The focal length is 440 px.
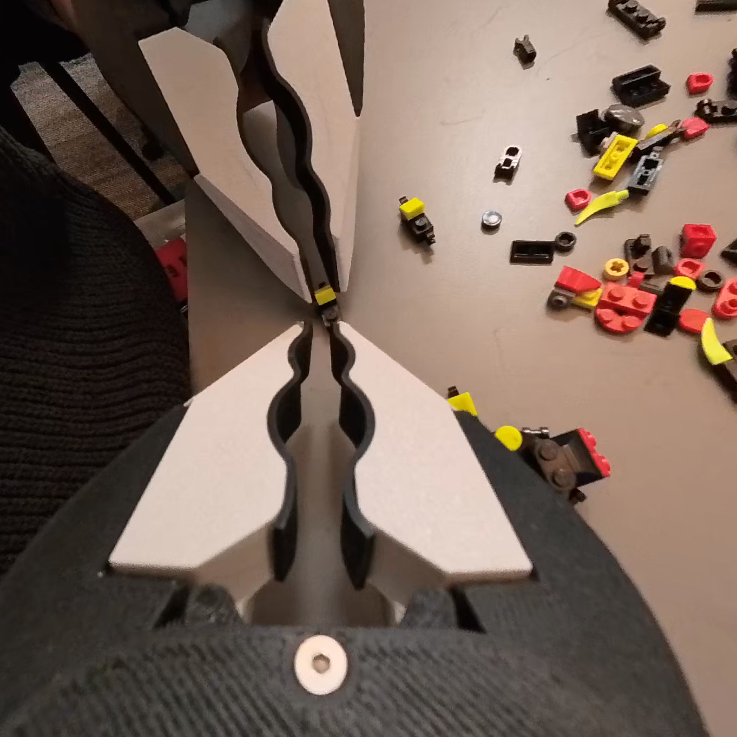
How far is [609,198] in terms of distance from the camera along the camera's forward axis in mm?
184

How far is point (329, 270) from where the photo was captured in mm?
176

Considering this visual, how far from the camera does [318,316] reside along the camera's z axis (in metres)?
0.191

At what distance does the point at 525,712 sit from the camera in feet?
0.161

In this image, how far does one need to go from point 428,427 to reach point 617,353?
0.111m

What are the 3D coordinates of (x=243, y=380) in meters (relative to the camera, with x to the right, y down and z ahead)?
(-0.031, 0.002, 0.100)

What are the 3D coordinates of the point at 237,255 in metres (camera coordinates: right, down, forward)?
(-0.067, -0.057, 0.209)

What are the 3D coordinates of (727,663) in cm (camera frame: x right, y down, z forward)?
(10.0, 8.4, 13.8)

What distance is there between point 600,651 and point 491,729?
20mm

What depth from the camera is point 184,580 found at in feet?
0.199

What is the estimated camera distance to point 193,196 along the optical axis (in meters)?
0.226

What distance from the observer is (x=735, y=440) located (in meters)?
0.156

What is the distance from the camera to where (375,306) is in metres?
0.190

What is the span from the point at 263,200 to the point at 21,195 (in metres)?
0.111

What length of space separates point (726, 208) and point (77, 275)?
10.66 inches

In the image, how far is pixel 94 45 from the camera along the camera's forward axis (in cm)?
12.1
